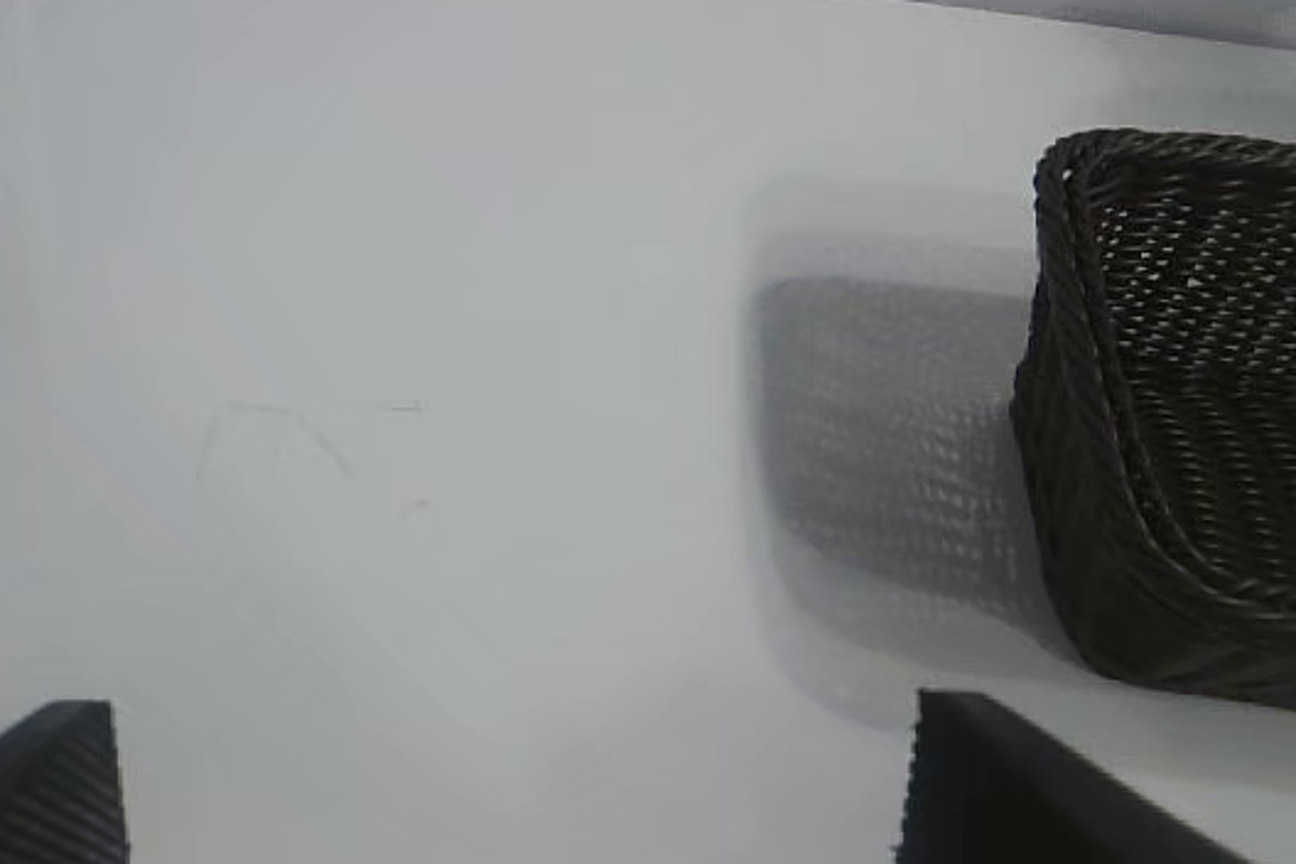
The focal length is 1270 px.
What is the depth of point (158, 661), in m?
0.384
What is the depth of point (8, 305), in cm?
46.7
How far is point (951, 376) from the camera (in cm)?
48.9
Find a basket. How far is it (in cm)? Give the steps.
Position in the image: (1174, 398)
Edge pixels: (1152, 133), (1152, 688)
Size in pixels = 688 - 133 = 555 px
Real size ≈ 19.5 cm
Depth = focal length × real size / size in pixels = 1270 × 19.5 / 555 = 44.6 cm
